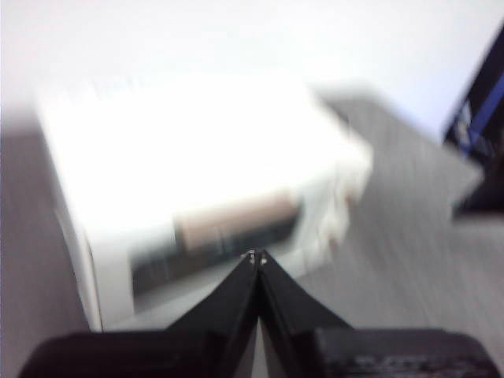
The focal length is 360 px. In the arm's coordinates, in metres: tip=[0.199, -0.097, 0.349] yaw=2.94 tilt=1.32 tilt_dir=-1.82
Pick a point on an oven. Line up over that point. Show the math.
Oven: pixel (198, 157)
Going straight down, the gripper lands: below the image
Error right in the image ≈ -0.047 m
Error up in the image ≈ 0.267 m
Image right, in the arm's axes = (cos(yaw), sin(yaw)) = (cos(2.94), sin(2.94)) = (-0.980, 0.200)
Image up, in the arm's axes = (-sin(yaw), cos(yaw)) = (-0.200, -0.980)
Move = error right × image right + error up × image up = -0.047 × (-0.980, 0.200) + 0.267 × (-0.200, -0.980) = (-0.007, -0.271) m
New position = tip + move = (0.199, -0.097) + (-0.007, -0.271) = (0.192, -0.368) m
Distance to move = √((-0.007)² + (-0.271)²) = 0.271 m
Lined up to begin with (within 0.02 m)? 0.271 ≥ 0.02, so no
